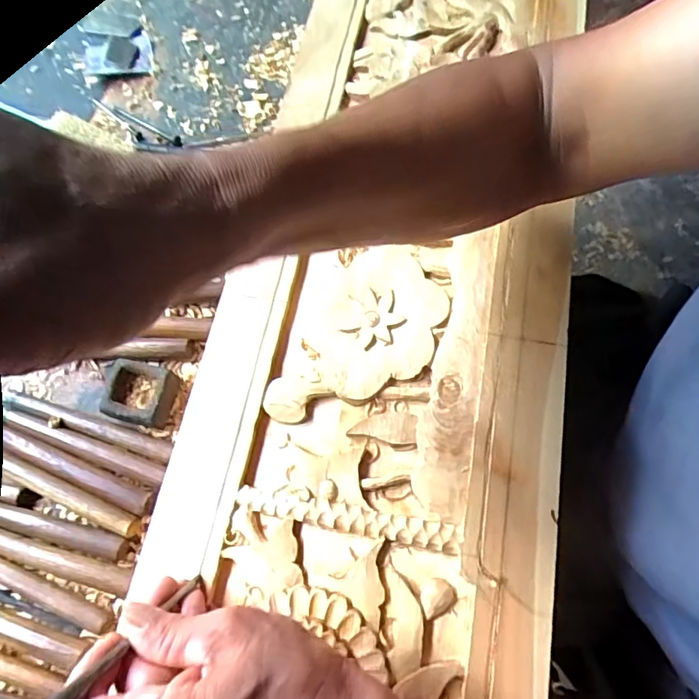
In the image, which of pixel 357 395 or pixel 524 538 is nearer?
pixel 524 538

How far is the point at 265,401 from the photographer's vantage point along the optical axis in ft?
1.192

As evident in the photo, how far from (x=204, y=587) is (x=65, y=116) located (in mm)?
434

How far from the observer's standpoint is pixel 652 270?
3.072ft

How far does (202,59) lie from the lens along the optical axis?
1.773ft

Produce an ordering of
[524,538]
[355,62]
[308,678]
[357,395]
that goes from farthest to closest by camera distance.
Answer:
[355,62] → [357,395] → [524,538] → [308,678]

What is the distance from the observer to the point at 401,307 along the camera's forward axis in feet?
1.251

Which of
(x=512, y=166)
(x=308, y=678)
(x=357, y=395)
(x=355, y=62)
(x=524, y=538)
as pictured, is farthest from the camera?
(x=355, y=62)

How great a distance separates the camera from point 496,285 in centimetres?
38.4

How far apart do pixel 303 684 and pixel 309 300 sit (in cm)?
24.3

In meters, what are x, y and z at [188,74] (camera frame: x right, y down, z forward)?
(-0.167, -0.285, 0.538)

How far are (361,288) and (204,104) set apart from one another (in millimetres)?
287

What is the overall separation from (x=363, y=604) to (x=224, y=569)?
0.090 m

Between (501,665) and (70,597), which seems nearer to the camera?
(501,665)

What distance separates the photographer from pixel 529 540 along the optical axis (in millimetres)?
319

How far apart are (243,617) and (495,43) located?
507mm

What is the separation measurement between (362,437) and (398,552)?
0.076m

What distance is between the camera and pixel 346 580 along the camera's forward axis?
0.321 metres

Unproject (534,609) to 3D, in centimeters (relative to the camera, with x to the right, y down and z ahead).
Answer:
(10.9, 15.3, 30.5)

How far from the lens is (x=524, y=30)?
0.474m

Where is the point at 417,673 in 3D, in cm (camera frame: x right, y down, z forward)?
(3.9, 18.7, 29.9)

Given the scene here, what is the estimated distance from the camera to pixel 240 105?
0.523 m

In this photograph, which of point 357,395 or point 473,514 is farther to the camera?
point 357,395
